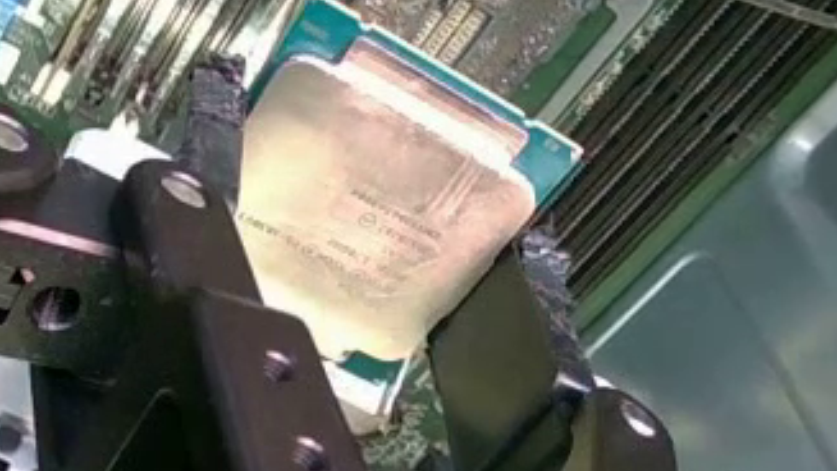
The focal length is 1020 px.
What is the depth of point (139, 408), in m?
0.096
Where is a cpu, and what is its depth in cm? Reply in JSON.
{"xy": [395, 185], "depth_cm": 14.3}
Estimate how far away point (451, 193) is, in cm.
14.3
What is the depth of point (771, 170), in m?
0.265
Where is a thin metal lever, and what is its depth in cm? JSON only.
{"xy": [779, 3], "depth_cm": 24.3}
